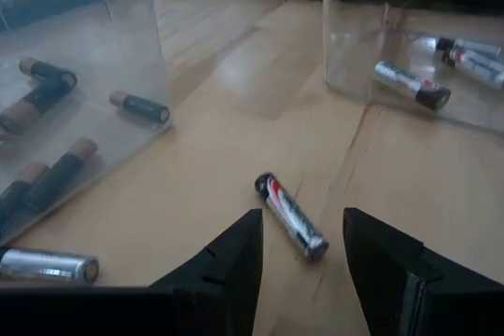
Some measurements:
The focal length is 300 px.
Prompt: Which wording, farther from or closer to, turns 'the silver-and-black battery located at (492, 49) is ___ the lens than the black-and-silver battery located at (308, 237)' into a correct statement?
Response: farther from

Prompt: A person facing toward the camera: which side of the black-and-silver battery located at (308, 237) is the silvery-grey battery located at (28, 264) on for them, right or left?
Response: right

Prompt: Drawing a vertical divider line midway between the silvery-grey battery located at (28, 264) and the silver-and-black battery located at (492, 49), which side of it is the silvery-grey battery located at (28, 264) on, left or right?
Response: left

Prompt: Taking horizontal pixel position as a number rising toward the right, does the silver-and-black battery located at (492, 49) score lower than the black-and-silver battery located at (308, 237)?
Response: no

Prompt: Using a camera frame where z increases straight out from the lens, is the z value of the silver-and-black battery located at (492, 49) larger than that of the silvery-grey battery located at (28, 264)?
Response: yes

